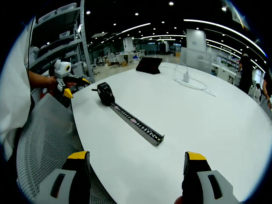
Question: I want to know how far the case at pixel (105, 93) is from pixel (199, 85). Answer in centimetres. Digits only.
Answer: 52.4

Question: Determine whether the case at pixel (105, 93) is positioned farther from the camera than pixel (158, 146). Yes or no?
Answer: yes

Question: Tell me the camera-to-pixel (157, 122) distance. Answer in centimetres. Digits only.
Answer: 25.9

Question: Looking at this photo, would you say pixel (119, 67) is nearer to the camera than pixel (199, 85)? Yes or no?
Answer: no

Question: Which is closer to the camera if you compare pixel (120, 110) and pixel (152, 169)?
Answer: pixel (152, 169)

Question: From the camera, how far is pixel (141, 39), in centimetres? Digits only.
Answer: 468.5

